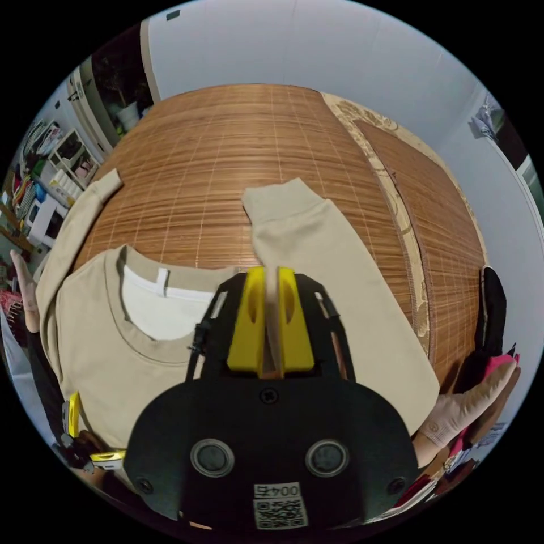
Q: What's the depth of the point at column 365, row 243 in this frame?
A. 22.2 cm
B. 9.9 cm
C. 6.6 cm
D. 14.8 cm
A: A.
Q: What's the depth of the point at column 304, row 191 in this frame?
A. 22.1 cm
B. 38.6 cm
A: A.
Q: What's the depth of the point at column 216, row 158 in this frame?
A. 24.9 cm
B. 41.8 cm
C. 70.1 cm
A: A.
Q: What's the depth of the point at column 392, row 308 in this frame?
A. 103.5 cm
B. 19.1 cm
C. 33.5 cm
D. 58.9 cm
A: B.
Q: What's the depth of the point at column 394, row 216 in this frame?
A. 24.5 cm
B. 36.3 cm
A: A.
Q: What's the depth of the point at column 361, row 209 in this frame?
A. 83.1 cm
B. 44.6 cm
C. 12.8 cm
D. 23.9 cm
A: D.
